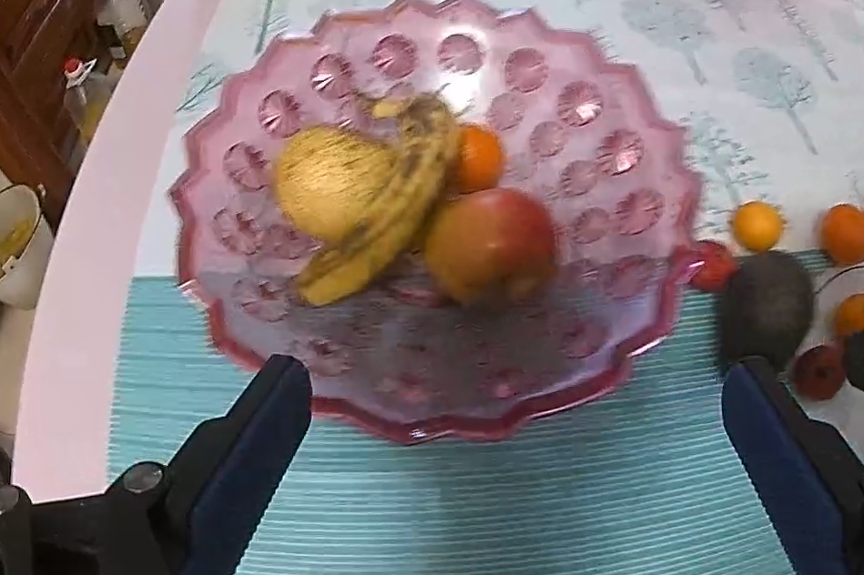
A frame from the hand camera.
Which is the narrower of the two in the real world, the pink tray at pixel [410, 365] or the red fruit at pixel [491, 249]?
the red fruit
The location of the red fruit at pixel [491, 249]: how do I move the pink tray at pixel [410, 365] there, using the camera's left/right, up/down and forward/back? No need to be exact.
right 38 mm, up 55 mm and forward 7 mm
